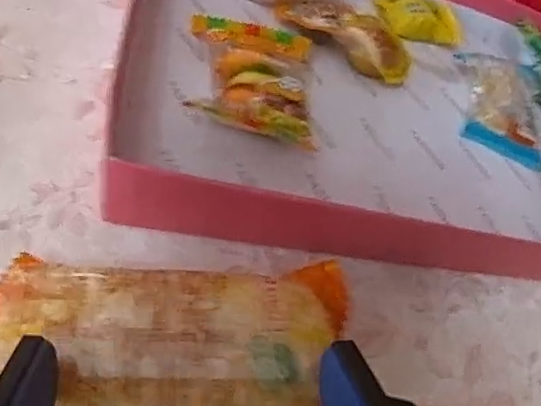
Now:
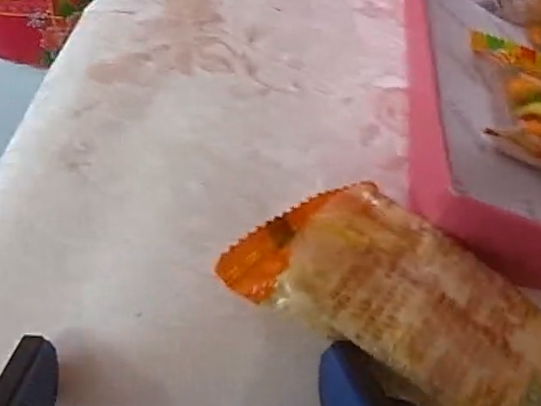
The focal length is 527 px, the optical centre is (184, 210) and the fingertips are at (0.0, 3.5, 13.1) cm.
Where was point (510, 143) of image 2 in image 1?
[209, 111]
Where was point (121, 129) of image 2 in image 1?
out of view
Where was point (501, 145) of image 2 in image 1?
[209, 115]
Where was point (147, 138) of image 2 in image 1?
out of view
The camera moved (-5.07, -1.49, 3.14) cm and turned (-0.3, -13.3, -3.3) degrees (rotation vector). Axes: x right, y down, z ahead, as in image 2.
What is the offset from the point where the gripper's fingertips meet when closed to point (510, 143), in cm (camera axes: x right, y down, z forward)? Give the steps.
Same point in image 1: (209, 111)
Lens distortion: too large to triangulate
Depth by eye ≈ 13.8 cm
Right of the camera ≈ 10.0 cm
Down from the camera ≈ -2.1 cm
From the fingertips = (right, down, depth) − fingertips = (10.0, -2.1, 13.8) − (0.0, 3.5, 13.1) = (10.0, -5.6, 0.7) cm
Between the fingers? no
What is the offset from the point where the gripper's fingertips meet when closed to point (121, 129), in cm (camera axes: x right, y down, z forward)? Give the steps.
Same point in image 1: out of view, so can't triangulate
Depth by eye ≈ 16.1 cm
Right of the camera = (x − centre x) × depth / focal length = (121 − 184) × 16.1 / 527 = -1.9 cm
Down from the camera = (y − centre y) × depth / focal length = (129 − 210) × 16.1 / 527 = -2.5 cm
From the fingertips = (right, down, depth) − fingertips = (-1.9, -2.5, 16.1) − (0.0, 3.5, 13.1) = (-1.9, -6.0, 3.0) cm
Between the fingers? no
